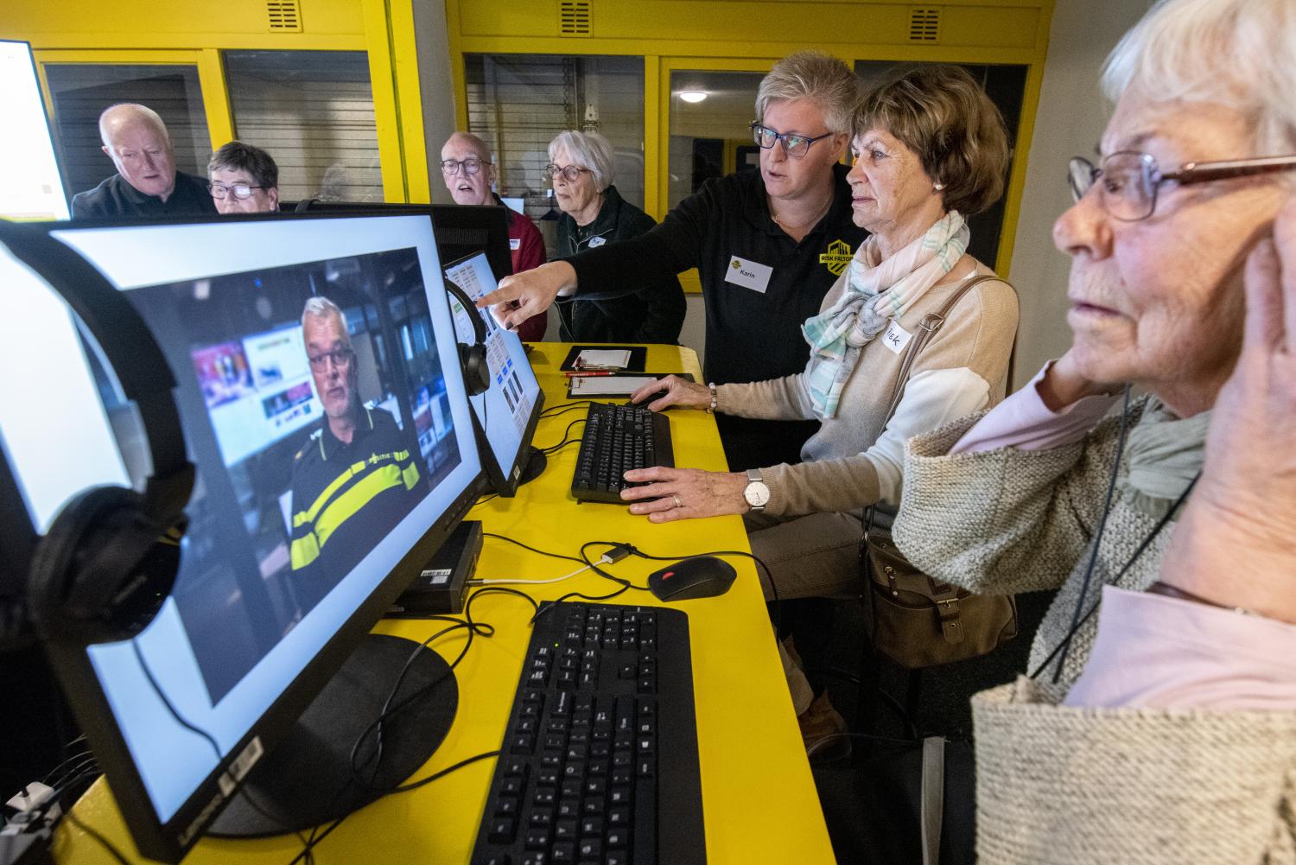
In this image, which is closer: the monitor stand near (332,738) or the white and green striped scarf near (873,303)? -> monitor stand
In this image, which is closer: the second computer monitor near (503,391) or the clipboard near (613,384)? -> second computer monitor
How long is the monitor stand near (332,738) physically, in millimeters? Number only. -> 268
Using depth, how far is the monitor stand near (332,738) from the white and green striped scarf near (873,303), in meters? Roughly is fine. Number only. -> 1.04
